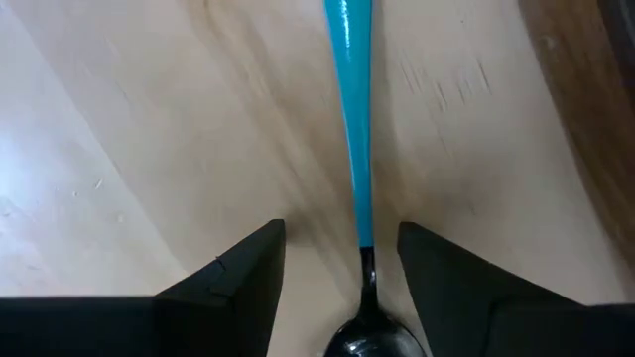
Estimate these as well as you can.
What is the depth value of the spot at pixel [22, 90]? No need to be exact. 4 inches.
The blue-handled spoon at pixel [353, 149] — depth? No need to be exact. 4 inches.
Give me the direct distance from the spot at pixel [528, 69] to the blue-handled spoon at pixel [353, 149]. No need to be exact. 2 inches.
